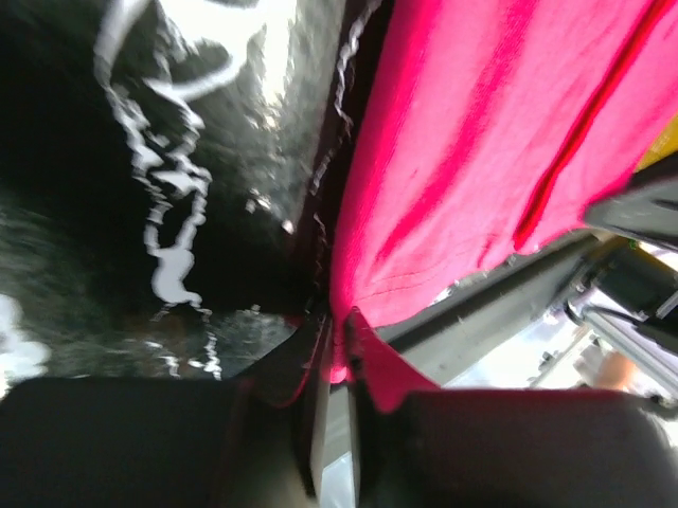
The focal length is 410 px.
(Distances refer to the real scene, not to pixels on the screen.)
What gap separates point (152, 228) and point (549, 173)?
0.568ft

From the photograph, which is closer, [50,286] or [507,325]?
[50,286]

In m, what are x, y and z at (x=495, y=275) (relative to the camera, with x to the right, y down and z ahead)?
(0.105, 0.012, 0.280)

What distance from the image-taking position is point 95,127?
0.065 m

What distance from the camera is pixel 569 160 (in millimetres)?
185

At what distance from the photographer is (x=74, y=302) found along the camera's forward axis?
3.33 inches

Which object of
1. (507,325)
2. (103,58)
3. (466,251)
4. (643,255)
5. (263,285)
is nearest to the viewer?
(103,58)

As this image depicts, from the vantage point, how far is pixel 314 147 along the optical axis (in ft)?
0.321

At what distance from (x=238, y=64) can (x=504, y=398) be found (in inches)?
2.70

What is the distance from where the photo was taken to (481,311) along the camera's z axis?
296mm

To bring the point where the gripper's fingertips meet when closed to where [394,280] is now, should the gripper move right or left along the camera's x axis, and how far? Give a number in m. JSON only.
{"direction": "right", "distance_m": 0.023}

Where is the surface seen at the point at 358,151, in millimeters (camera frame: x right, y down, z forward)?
(5, -27, 104)

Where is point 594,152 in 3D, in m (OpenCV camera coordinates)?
(0.125, -0.052, 0.201)

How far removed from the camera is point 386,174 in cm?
11.2

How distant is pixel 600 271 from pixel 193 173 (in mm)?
485

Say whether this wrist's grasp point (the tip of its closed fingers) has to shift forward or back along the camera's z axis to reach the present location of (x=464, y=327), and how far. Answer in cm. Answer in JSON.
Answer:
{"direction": "forward", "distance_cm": 14.9}

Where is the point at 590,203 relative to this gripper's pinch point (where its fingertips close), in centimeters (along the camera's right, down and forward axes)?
(15.4, -5.2, 10.0)

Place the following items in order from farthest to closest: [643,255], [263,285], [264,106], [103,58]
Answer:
1. [643,255]
2. [263,285]
3. [264,106]
4. [103,58]

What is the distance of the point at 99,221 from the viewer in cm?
7.6

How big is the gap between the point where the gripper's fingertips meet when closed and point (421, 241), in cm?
4.1

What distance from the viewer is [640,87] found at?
183 mm

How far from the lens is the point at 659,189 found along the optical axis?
0.768 ft

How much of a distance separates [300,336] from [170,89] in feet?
0.210

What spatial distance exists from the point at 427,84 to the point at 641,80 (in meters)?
0.141

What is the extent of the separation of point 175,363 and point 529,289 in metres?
0.304

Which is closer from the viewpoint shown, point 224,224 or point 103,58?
point 103,58

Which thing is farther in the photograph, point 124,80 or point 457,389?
point 124,80
